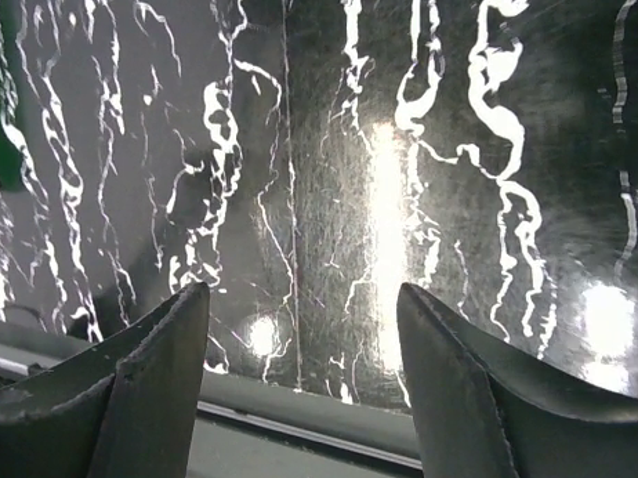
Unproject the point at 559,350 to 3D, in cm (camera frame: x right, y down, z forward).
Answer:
(12.3, 5.7, 27.8)

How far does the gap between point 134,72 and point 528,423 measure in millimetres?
366

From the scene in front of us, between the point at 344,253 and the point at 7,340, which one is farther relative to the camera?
the point at 7,340

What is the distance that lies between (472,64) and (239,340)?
23.4 centimetres

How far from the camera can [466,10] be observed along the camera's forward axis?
0.859ft

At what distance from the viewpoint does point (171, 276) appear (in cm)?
39.5

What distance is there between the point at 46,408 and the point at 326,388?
297 mm

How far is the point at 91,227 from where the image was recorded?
0.425 meters

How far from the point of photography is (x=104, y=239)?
42.1 cm

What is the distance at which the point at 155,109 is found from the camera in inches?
14.46

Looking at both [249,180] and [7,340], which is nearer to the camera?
[249,180]

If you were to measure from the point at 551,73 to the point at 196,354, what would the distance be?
0.687 ft

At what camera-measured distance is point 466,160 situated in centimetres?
27.9

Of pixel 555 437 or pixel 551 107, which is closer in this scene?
pixel 555 437

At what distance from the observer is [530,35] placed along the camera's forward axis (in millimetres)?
251

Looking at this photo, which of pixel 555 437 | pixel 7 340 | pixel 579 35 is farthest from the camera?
pixel 7 340

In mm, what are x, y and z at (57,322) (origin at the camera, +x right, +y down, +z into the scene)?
(-233, 74, 475)

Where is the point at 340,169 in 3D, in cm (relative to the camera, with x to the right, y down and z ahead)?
(1.2, -4.0, 31.2)

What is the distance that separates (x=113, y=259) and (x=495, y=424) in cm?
39.1

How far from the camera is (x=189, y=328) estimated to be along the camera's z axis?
0.413 feet

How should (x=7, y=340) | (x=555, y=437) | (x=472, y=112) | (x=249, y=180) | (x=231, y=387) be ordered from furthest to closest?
(x=7, y=340) → (x=231, y=387) → (x=249, y=180) → (x=472, y=112) → (x=555, y=437)

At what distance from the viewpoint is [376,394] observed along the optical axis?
0.336m
